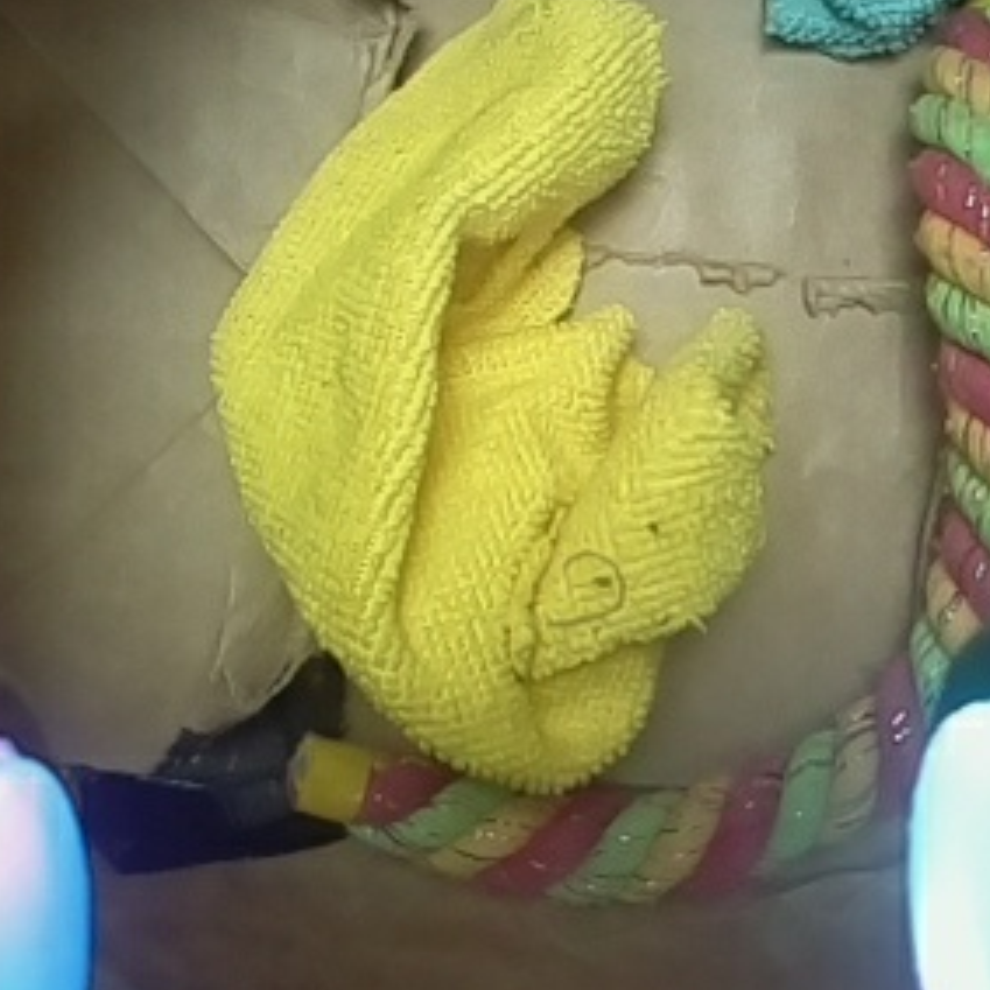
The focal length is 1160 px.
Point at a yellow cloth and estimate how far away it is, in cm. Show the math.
Location: (495, 501)
Edges: (315, 183), (744, 565)
Apparent size = sqrt((744 - 315)**2 + (565 - 183)**2) = 574 px
True size ~ 8.8 cm
Distance from the camera = focal length * true size / apparent size = 1160 * 8.8 / 574 = 17.8 cm
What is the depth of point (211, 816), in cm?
18.7
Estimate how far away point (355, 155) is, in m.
0.19
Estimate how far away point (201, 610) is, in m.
0.20
